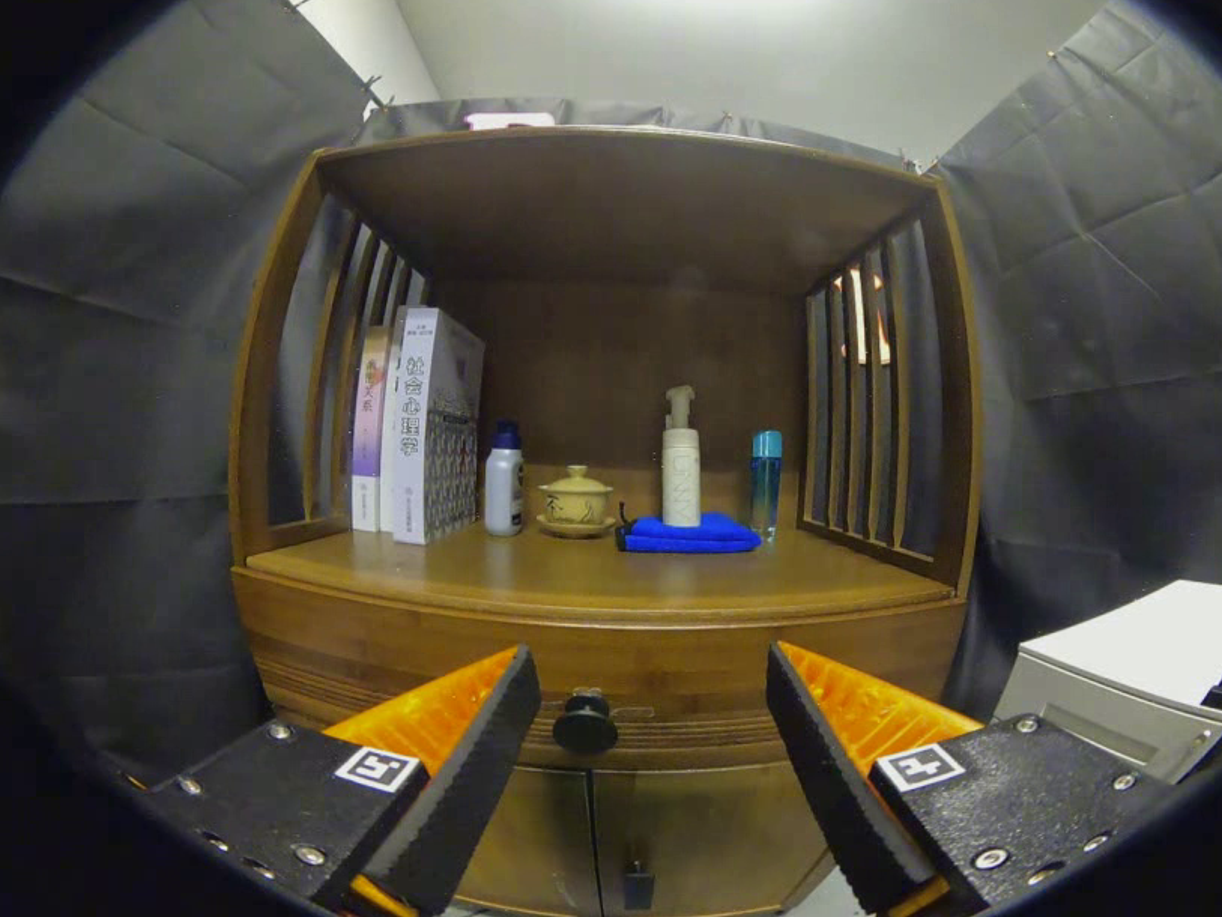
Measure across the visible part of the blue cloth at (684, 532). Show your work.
Real span: about 12.6 cm
Endpoints: (626, 532), (755, 532)
Span in pixels = 755 - 626 = 129 px
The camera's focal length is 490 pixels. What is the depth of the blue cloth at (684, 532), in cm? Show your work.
Distance from the camera = focal length * real span / span in pixels = 490 * 12.6 / 129 = 47.9 cm
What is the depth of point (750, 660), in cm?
28.1
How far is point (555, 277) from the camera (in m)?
0.601
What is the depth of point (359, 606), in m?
0.267
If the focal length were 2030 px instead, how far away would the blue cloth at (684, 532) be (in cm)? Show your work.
Distance from the camera = focal length * real span / span in pixels = 2030 * 12.6 / 129 = 198.3 cm
